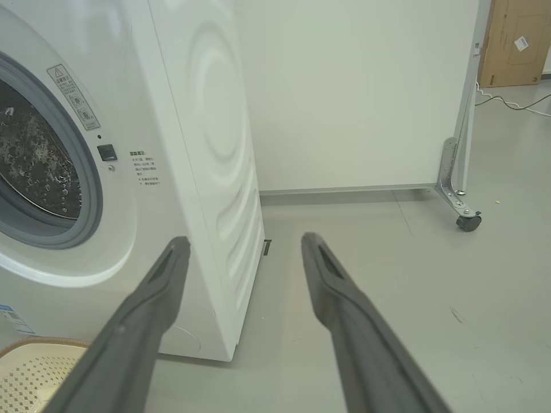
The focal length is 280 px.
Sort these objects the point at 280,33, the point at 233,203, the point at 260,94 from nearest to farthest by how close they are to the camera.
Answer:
the point at 233,203, the point at 280,33, the point at 260,94

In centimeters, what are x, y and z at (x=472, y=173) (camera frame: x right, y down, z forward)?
(79.8, -13.3, 120.4)

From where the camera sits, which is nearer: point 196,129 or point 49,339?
point 196,129

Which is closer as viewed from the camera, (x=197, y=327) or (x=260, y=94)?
(x=197, y=327)

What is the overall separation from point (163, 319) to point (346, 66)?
37.00 inches

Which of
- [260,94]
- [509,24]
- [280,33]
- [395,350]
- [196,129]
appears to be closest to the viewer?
[395,350]

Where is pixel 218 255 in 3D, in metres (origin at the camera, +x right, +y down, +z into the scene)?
(-0.098, 0.089, 0.496)

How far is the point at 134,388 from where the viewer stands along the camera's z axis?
0.202 feet

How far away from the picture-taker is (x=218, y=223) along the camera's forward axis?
497 mm

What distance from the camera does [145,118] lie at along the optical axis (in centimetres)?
31.2

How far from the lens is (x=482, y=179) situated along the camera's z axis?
116.1cm

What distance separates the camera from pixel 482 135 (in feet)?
5.04

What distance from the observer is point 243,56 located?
87.2 centimetres

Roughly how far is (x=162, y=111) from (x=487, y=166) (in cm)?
138.0

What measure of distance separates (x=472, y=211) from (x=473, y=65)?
0.43 m

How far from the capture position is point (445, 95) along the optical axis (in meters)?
0.89

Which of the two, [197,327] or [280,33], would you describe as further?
[280,33]

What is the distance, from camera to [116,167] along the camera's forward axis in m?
0.37

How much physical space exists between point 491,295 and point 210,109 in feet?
2.45

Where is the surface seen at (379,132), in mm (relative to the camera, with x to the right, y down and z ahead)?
(342, -241, 962)

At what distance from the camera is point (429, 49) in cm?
82.8

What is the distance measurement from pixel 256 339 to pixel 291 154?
0.63 metres

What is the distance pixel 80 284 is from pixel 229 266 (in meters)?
0.28
